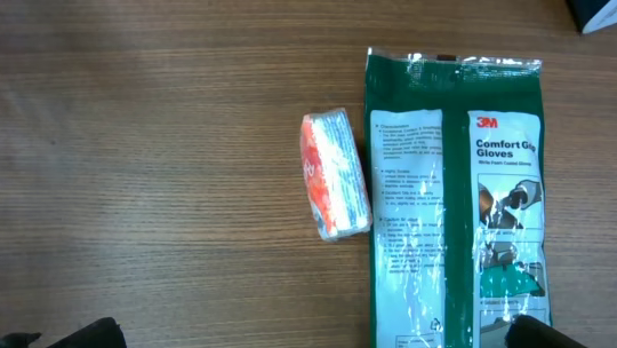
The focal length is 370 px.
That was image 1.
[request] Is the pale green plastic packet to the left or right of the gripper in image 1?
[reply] right
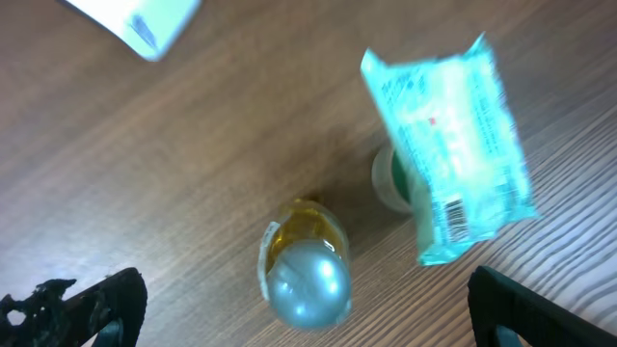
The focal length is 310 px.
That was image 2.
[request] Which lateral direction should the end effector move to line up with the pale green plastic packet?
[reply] right
